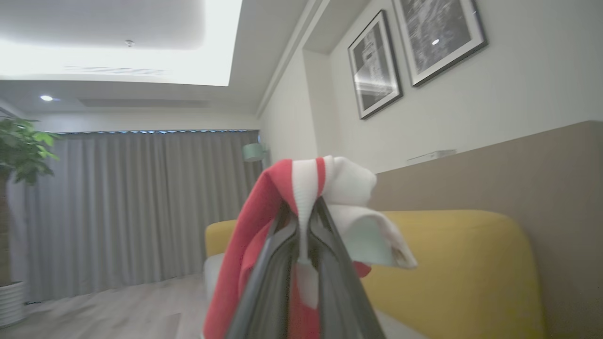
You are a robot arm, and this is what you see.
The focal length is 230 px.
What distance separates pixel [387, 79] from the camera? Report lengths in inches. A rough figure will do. Approximately 58 inches
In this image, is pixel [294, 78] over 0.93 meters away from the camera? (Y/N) Y
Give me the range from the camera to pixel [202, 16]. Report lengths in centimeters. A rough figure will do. Approximately 197 centimeters
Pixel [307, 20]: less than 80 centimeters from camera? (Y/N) N
